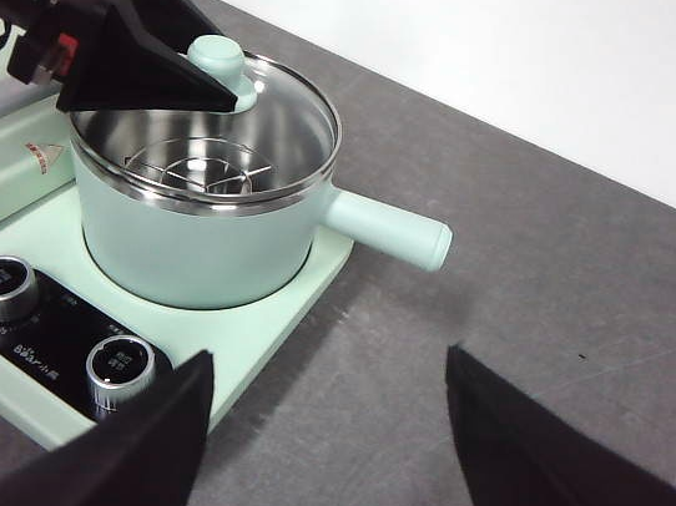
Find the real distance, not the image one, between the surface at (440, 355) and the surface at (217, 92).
254 millimetres
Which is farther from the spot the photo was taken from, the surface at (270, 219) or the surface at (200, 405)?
the surface at (270, 219)
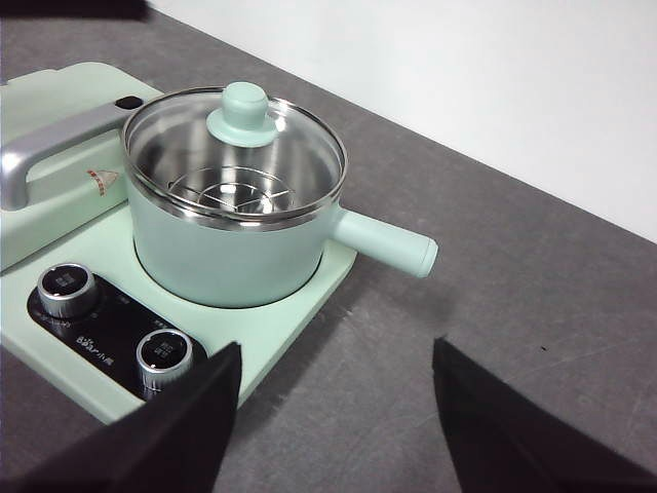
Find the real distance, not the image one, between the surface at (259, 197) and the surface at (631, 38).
471 millimetres
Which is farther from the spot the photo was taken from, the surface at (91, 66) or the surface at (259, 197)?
the surface at (91, 66)
